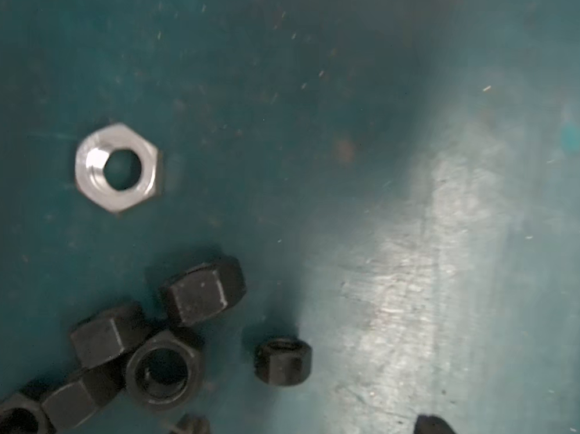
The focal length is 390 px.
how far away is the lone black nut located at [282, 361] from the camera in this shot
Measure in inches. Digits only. 5.0
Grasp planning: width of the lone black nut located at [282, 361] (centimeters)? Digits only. 2.0
